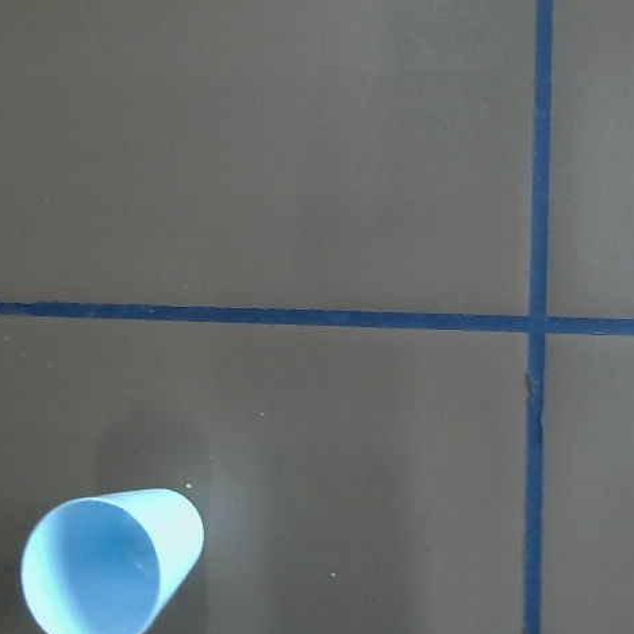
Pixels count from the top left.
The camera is 38.8 cm above the work surface.
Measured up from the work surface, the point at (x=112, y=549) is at 1.7 cm.
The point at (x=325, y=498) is 0.0 cm above the work surface.
